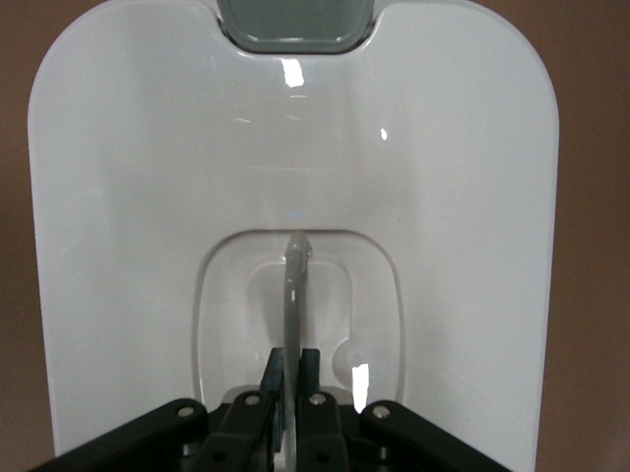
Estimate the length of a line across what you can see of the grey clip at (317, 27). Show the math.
Real size ≈ 6.2 cm
Edge pixels: (220, 27), (372, 27)
Size in pixels = 372 - 220 = 152 px
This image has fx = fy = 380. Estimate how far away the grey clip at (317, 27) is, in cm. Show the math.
Distance from the camera = focal length * real size / size in pixels = 380 * 6.2 / 152 = 15.5 cm
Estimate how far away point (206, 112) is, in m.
0.16
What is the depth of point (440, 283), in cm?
17.2
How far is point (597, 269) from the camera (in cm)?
38.1
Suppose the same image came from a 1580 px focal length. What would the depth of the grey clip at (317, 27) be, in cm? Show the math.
Distance from the camera = focal length * real size / size in pixels = 1580 * 6.2 / 152 = 64.4 cm
